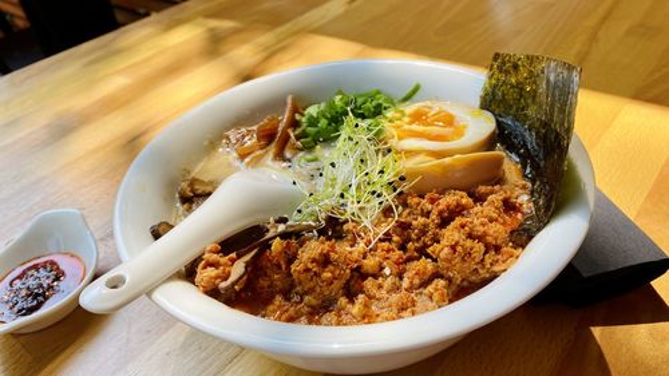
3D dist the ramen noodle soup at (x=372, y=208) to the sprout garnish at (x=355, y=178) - 2 cm
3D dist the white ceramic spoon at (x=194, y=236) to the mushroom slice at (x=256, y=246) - 3 cm
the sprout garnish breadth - 5 cm
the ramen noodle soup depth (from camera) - 36 cm
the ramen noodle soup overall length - 19 cm
